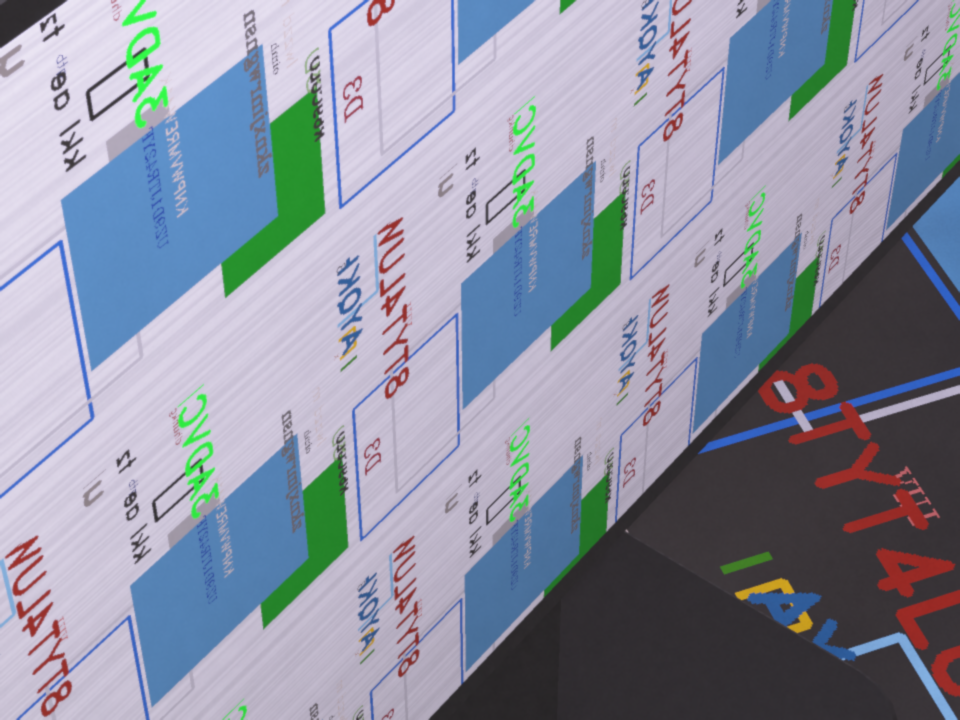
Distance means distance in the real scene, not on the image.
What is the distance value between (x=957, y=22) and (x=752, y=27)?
149 millimetres

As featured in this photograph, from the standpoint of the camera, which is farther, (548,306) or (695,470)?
(695,470)

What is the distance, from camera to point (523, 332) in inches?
23.77

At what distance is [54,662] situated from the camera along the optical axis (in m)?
0.495

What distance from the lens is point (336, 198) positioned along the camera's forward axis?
0.499m

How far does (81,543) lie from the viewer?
1.580ft

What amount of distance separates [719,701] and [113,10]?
448 mm

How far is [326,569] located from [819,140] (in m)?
0.219

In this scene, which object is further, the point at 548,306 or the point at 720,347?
the point at 720,347

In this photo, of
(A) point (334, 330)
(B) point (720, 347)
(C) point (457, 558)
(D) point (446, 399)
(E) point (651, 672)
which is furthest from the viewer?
(E) point (651, 672)

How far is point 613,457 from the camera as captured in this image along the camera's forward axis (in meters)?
0.692

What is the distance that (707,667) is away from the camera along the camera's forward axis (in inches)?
31.88

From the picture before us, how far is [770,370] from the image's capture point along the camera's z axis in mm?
768

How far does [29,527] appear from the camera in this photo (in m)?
0.464

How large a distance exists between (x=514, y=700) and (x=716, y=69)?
223 mm

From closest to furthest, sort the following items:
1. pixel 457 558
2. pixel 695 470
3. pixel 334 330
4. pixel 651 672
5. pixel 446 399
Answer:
pixel 334 330
pixel 446 399
pixel 457 558
pixel 651 672
pixel 695 470

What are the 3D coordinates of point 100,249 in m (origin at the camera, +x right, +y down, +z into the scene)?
(-0.068, -0.020, 0.440)

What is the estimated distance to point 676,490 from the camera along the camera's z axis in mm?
874

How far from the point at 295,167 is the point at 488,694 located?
0.936 ft

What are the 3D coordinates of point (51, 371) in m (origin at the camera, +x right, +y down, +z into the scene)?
(-0.078, 0.002, 0.445)

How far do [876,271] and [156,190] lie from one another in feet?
1.788

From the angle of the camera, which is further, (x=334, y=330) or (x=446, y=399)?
(x=446, y=399)

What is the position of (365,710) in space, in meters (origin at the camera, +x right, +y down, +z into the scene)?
(-0.030, 0.091, 0.633)
